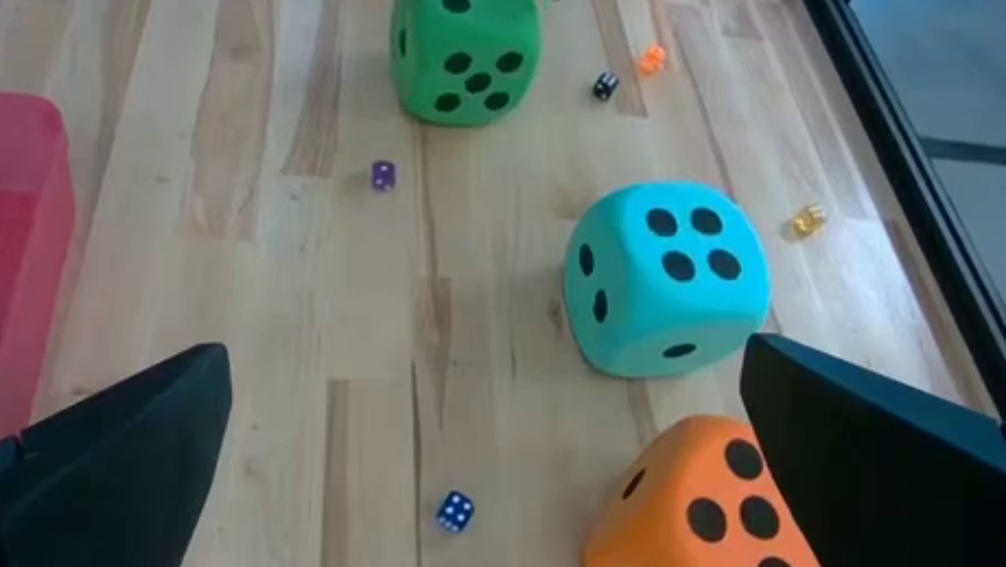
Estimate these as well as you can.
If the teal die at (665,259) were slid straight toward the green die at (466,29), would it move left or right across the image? left
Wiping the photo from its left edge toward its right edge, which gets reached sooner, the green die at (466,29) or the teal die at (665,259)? the green die
